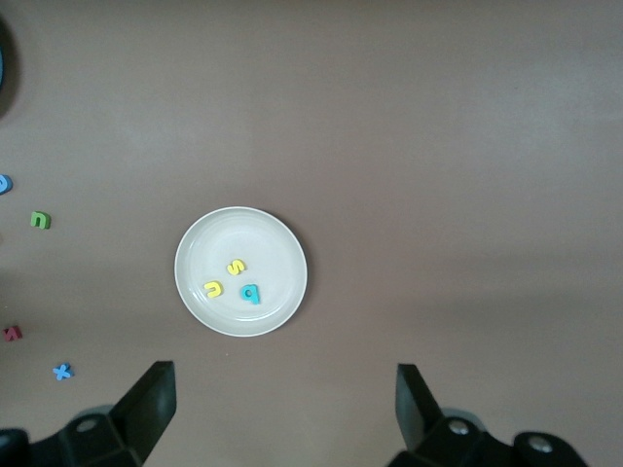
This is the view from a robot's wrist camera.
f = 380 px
### Is the spot at (232, 355) or the spot at (69, 438) the nearer one?
The spot at (69, 438)

### Is the spot at (16, 258) or the spot at (467, 53) the nearer one?
The spot at (467, 53)

### the depth at the spot at (394, 232)?
55.9 centimeters

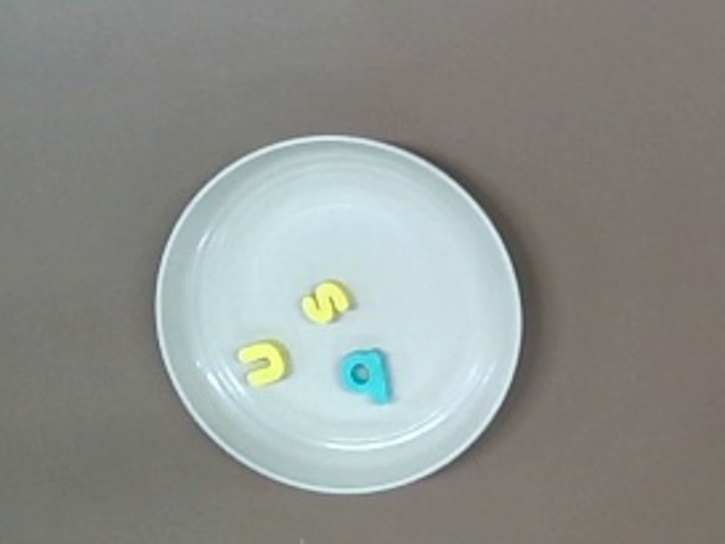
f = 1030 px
### the depth at the spot at (468, 301)?
56.6 centimeters

